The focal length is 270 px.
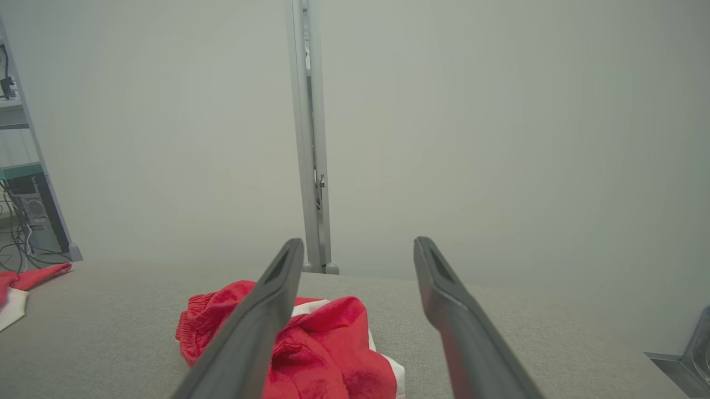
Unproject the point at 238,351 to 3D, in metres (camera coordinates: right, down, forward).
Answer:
(-0.026, 0.034, 0.061)

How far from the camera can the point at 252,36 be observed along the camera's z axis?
0.659 meters

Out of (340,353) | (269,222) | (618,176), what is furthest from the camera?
(269,222)

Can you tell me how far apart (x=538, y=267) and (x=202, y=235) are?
0.952 metres

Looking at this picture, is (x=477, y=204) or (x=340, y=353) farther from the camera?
(x=477, y=204)

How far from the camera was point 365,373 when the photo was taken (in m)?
0.220

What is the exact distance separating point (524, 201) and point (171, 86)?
0.957 meters

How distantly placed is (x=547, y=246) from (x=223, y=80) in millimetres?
909

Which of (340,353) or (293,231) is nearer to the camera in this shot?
(340,353)

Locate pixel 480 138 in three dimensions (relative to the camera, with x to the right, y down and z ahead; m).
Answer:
(0.287, -0.137, 0.622)

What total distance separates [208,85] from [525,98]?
76.6cm

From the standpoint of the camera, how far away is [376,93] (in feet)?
2.113

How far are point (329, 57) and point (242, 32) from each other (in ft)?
0.750

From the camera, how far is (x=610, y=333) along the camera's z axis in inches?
13.05

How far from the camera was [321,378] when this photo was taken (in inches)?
8.50

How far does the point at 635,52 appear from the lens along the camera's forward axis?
512mm

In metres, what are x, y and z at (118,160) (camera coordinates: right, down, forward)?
(-0.741, -0.121, 0.847)

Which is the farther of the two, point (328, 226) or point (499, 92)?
point (328, 226)

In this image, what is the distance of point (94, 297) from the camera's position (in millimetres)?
416

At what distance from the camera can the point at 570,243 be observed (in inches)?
25.18

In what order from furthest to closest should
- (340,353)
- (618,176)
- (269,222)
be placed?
(269,222), (618,176), (340,353)

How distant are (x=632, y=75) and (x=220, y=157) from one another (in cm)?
97.6

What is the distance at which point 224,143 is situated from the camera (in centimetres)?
75.3
